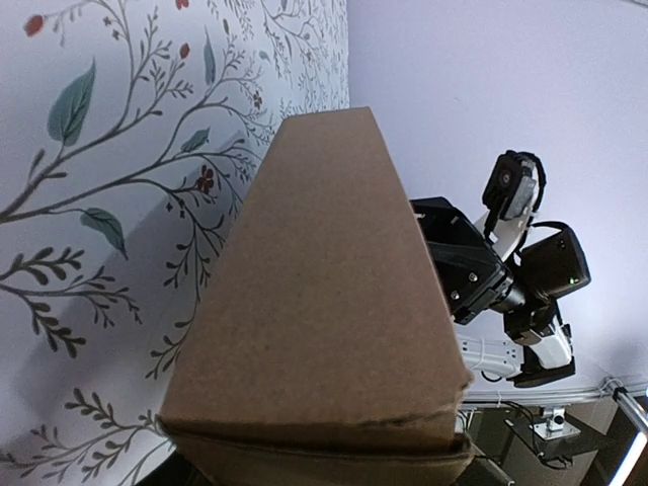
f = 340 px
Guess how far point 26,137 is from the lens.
0.070 metres
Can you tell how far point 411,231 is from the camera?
0.081 metres
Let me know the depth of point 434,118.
0.659 metres
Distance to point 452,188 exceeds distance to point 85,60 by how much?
0.590 metres
